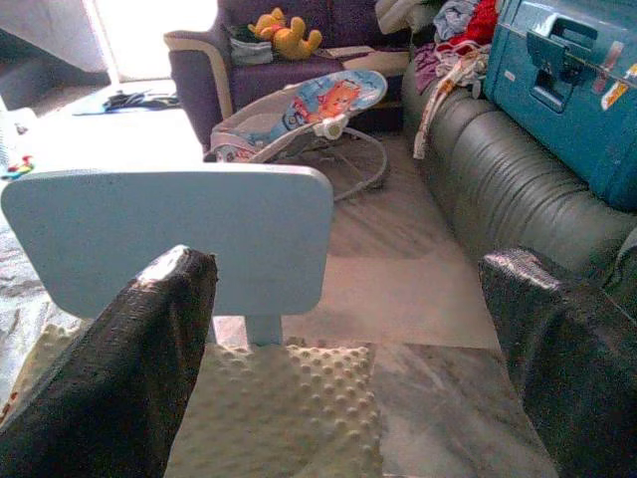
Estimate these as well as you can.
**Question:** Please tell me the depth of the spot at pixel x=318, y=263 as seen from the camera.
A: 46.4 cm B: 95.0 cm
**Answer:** A

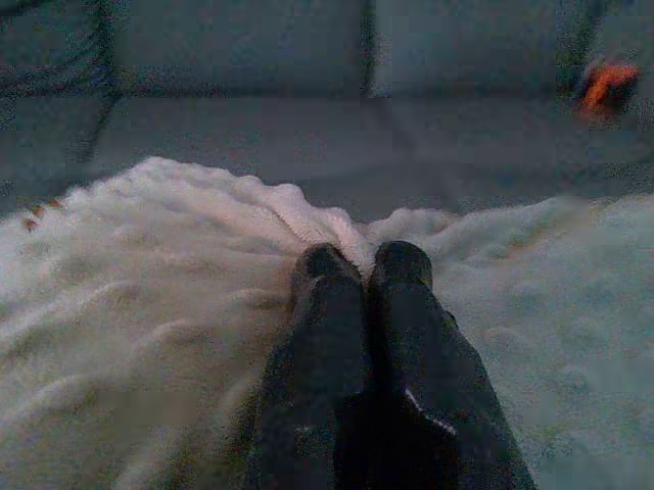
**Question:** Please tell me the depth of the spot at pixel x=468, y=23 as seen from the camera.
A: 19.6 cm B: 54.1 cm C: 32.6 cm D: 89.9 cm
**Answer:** D

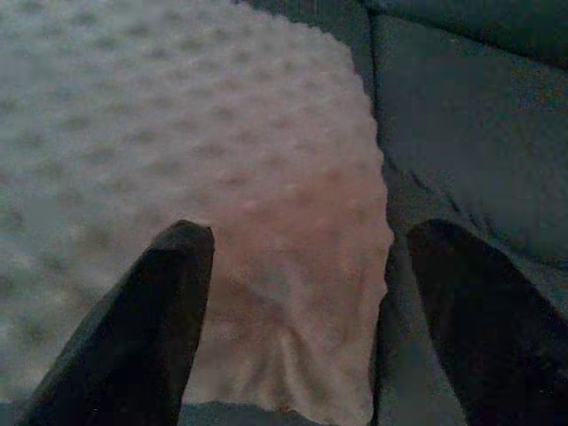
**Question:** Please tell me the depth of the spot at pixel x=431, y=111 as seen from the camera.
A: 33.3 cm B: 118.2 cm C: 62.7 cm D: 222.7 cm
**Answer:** A

